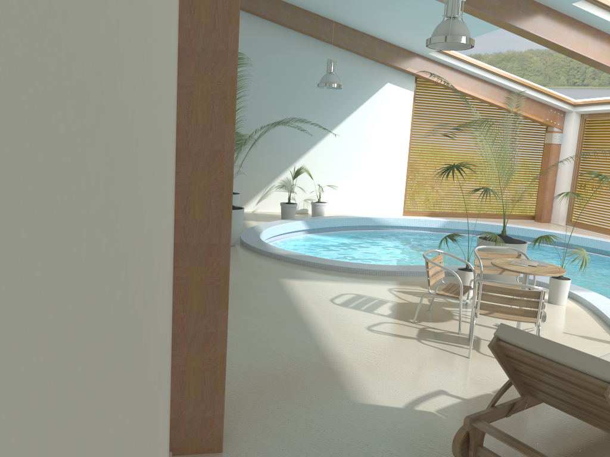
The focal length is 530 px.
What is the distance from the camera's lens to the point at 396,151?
45.4 feet

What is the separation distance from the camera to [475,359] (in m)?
4.69

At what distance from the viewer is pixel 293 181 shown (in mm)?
13396

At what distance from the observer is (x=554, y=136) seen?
14371mm

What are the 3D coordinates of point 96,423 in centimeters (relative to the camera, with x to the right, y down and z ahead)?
(-17, 16, 42)

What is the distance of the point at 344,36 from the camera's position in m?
12.7

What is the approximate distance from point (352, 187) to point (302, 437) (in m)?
10.8

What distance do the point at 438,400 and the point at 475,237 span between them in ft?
32.5

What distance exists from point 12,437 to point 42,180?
113 mm

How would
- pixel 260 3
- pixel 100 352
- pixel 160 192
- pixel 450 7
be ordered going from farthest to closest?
pixel 260 3 > pixel 450 7 > pixel 160 192 > pixel 100 352

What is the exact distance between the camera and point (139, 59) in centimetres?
69

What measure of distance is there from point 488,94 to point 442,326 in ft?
32.8

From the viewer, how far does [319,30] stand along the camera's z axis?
1258cm

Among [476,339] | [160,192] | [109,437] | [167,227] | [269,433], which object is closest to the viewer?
[109,437]

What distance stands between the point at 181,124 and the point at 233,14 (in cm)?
61

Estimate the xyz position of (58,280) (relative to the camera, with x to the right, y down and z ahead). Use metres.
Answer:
(-0.13, 0.03, 0.29)

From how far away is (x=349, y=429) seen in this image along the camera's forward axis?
3.40m

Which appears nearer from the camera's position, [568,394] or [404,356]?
[568,394]

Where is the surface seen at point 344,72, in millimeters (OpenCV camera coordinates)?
(974, -3890, 13193)

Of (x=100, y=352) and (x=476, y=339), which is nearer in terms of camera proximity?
(x=100, y=352)

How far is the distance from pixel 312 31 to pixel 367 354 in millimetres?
9798

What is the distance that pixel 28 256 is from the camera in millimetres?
230

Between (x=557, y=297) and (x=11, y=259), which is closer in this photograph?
(x=11, y=259)
